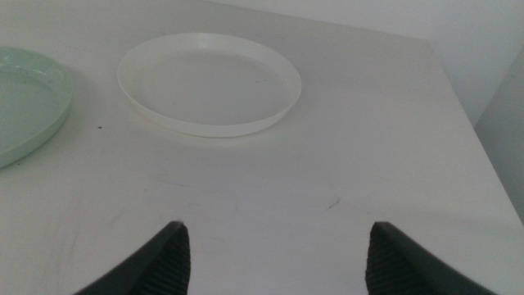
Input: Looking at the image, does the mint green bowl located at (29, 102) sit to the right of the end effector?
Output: No.
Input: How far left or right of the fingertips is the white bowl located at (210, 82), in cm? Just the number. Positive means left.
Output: +6.4
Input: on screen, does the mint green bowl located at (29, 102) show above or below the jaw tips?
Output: Above.
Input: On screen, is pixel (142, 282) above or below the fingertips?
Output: Below.
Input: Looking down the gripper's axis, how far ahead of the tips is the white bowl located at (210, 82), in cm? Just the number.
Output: 30.6
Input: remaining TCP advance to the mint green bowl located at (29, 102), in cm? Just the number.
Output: 23.4
